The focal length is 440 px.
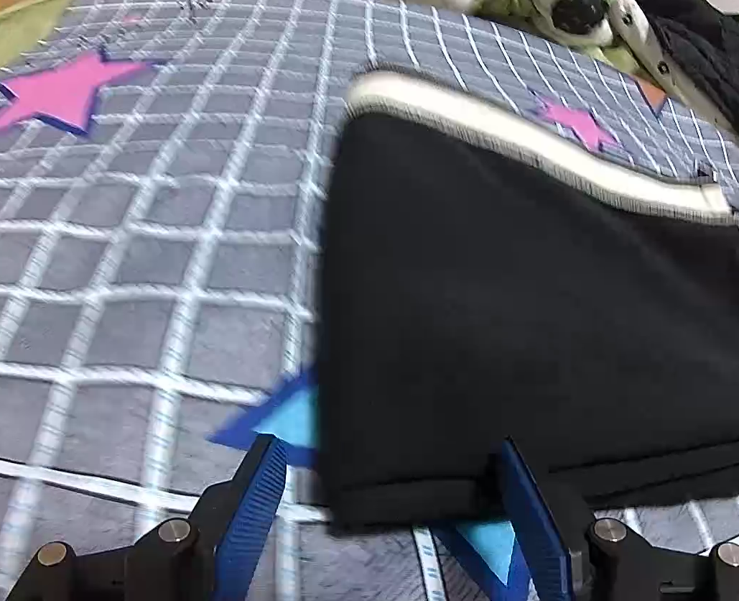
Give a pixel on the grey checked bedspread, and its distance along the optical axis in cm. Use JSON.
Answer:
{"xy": [76, 278], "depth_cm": 15.9}

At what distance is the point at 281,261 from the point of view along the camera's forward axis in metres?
0.184

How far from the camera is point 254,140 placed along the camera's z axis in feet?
0.798

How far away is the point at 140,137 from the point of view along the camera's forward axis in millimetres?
231

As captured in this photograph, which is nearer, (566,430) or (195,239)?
(566,430)

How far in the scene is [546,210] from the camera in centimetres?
21.0

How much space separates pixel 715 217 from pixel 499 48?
1.169 feet

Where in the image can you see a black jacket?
(730, 55)

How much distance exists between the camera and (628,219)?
22.7 cm

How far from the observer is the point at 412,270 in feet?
0.547

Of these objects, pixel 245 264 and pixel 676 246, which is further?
pixel 676 246

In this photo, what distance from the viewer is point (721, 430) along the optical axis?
150 millimetres

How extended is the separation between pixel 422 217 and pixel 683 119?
24.12 inches

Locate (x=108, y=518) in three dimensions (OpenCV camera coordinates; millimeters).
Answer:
(-78, 62, 102)

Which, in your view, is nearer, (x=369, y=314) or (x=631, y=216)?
(x=369, y=314)

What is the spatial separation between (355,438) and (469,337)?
0.054m

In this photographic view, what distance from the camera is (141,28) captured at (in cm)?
36.3

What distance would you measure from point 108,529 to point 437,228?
6.48 inches

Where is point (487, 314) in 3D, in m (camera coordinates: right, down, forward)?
(0.044, 0.005, 0.160)
